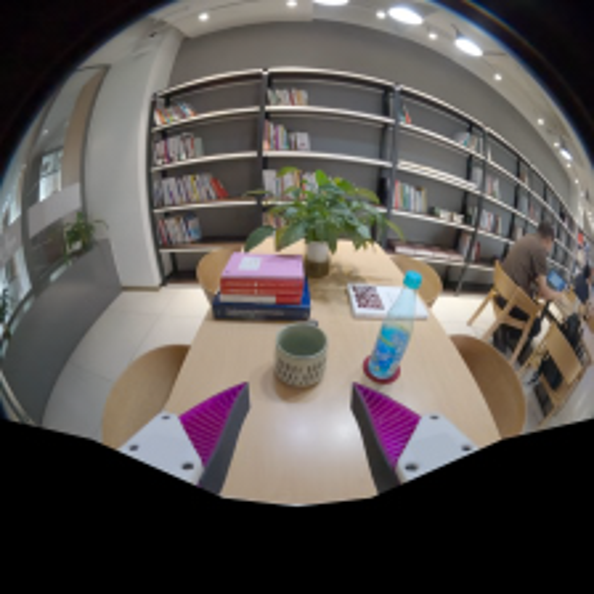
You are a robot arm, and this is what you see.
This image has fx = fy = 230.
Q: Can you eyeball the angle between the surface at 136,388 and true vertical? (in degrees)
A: 27°
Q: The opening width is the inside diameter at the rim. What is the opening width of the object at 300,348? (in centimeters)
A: 8.9 cm
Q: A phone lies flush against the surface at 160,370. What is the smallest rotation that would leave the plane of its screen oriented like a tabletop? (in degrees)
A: 68°
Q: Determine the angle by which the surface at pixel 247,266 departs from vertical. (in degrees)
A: 89°
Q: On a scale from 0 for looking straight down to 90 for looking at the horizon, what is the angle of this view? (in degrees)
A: 58°
